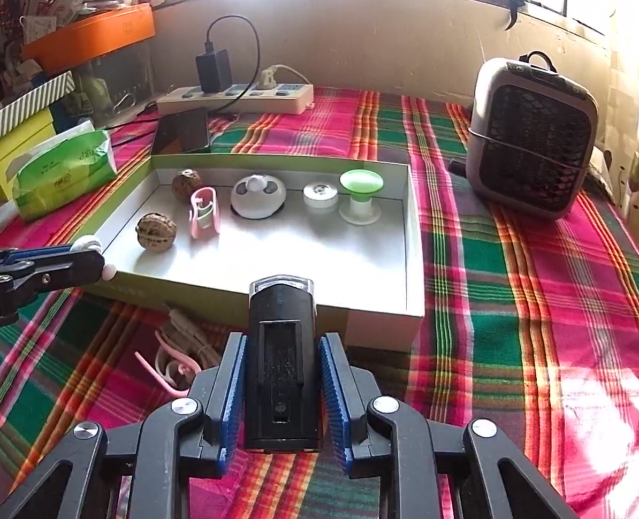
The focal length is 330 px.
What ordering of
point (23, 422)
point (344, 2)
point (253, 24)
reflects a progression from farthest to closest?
point (253, 24) > point (344, 2) > point (23, 422)

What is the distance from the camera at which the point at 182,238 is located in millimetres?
241

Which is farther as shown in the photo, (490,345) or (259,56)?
(259,56)

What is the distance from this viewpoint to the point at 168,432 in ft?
0.209

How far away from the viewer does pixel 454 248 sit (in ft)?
0.773

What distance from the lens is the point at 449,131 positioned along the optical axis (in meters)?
0.394

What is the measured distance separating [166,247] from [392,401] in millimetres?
203

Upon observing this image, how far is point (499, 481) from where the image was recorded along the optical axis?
51 mm

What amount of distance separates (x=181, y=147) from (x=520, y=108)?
348 mm

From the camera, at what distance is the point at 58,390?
5.76 inches

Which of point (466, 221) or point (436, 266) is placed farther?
point (466, 221)

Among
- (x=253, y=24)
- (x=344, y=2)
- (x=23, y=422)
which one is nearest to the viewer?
(x=23, y=422)

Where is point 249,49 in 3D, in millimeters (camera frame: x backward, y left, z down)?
(-514, 120, -393)

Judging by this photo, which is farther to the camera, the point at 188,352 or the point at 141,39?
the point at 141,39

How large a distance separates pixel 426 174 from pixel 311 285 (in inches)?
9.00

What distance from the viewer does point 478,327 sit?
0.605 ft

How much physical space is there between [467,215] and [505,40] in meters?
0.402

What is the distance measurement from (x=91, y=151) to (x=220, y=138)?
15.8 cm

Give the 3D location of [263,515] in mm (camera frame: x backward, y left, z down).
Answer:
(-114, 21, 116)

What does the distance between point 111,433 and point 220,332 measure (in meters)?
0.121

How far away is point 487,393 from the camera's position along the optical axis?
6.13 inches

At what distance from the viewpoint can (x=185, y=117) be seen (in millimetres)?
408

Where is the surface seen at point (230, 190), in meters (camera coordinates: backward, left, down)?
(-0.284, 0.079, -0.062)
